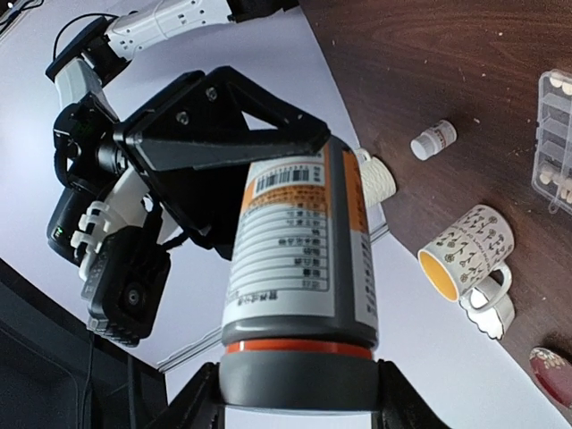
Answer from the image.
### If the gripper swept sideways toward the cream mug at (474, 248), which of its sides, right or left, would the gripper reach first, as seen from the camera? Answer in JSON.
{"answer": "left"}

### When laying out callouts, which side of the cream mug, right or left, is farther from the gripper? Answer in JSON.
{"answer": "right"}

